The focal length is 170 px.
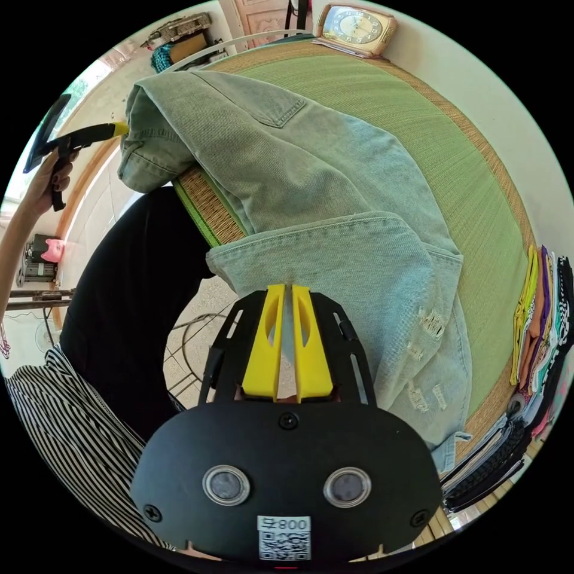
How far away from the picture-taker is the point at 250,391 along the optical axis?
5.8 cm

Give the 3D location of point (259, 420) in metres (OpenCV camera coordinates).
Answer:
(-0.009, 0.041, 0.044)

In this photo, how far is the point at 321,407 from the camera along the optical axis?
4.8cm

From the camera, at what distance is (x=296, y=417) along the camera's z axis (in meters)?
0.045

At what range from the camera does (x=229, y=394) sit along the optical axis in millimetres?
55

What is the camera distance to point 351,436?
3.9cm

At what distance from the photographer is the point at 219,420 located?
0.139ft

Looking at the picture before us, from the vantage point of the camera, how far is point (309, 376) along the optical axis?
0.209 feet

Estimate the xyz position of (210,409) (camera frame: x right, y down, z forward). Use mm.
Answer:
(-27, 40, 45)

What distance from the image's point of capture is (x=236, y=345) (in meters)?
0.075

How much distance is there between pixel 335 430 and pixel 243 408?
3.1 centimetres

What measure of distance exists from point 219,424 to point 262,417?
0.015m

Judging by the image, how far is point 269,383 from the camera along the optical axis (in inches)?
2.39

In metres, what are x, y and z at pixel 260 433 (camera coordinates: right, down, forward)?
(-0.009, 0.044, 0.040)
